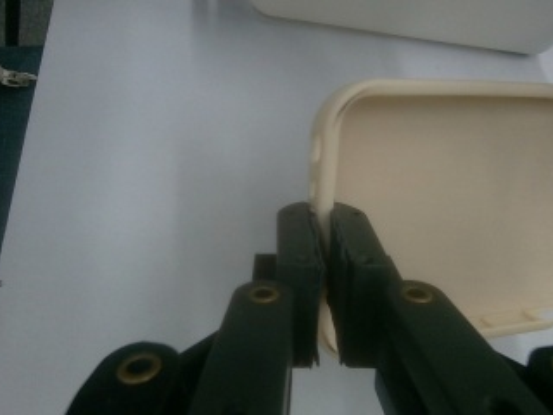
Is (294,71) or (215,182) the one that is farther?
(294,71)

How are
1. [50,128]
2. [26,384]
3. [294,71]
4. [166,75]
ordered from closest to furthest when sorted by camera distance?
[26,384]
[50,128]
[166,75]
[294,71]

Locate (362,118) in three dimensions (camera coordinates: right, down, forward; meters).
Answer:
(0.022, -0.023, 0.098)

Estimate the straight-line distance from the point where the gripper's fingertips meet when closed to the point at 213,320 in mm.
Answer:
94

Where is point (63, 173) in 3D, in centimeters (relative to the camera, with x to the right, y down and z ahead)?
(-10.9, -1.7, 19.4)

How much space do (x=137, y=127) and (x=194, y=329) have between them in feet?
0.379

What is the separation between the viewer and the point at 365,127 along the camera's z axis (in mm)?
99

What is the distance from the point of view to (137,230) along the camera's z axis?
19.0cm

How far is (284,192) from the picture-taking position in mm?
216

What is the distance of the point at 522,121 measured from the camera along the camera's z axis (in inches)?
4.09

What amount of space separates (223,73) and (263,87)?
27 millimetres

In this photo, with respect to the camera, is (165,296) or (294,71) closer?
(165,296)

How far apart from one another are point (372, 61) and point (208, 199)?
0.539 ft

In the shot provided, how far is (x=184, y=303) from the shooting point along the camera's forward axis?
18.2 centimetres

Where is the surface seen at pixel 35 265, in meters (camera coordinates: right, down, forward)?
(-0.112, 0.027, 0.175)

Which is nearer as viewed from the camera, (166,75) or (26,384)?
(26,384)

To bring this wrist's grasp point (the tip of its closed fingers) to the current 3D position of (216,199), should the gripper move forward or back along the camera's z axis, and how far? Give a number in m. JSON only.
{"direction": "forward", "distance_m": 0.093}

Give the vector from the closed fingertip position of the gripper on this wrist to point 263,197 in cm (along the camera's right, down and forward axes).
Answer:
(-1.8, -1.2, 10.0)

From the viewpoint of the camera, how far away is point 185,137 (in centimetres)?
21.6

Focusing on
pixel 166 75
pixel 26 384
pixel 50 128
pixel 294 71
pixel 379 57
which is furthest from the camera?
pixel 379 57

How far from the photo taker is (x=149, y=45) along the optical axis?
0.775ft

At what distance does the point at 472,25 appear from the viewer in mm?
278

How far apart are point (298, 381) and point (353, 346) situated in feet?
0.394

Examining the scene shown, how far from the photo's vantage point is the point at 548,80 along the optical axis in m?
0.312

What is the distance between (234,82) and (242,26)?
0.162ft

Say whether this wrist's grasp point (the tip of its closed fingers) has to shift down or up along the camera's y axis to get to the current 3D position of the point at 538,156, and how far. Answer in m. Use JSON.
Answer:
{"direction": "up", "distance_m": 0.022}

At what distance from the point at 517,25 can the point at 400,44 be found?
8.9 centimetres
